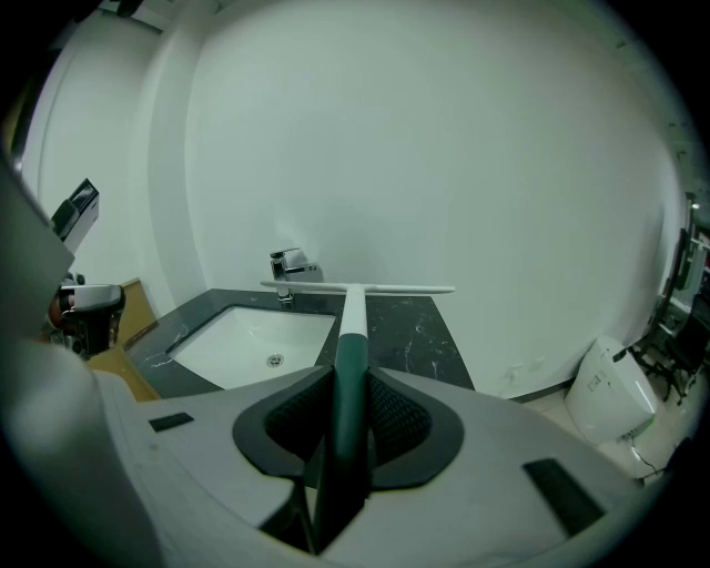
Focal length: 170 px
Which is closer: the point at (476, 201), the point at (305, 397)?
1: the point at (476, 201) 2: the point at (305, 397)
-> 2
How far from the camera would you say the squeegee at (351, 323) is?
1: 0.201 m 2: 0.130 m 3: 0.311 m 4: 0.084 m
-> 2
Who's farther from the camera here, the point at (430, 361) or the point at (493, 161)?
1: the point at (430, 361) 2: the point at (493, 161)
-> 2
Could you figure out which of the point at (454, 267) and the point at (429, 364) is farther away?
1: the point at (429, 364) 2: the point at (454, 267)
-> 2
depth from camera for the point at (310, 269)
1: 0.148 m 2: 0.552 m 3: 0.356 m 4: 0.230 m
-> 2
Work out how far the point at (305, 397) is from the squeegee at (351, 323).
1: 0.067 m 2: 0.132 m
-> 1
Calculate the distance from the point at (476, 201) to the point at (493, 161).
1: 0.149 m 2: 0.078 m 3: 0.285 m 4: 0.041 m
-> 1
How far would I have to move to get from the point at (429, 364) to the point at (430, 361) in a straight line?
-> 0.009 m
